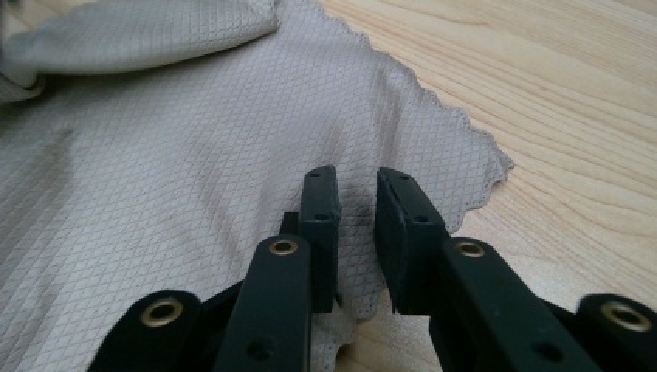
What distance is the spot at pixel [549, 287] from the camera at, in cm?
~10.5 centimeters
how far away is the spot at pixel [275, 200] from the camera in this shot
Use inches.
~4.0 inches
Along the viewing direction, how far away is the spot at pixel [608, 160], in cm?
~12.7 centimeters
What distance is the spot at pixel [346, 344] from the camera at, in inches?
~3.4 inches
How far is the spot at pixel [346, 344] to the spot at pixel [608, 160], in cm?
~12.1 centimeters
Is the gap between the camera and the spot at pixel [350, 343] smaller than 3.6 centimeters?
no
